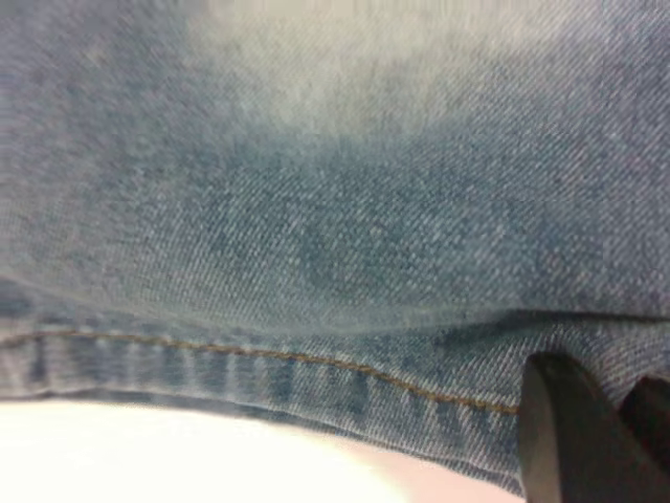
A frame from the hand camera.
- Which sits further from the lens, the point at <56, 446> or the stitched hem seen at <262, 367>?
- the point at <56, 446>
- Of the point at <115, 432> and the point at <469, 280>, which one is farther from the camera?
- the point at <115, 432>
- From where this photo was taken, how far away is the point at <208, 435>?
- 18.3 cm
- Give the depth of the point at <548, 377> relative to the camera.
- 11.7 cm
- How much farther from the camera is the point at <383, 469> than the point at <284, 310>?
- 4.4 cm
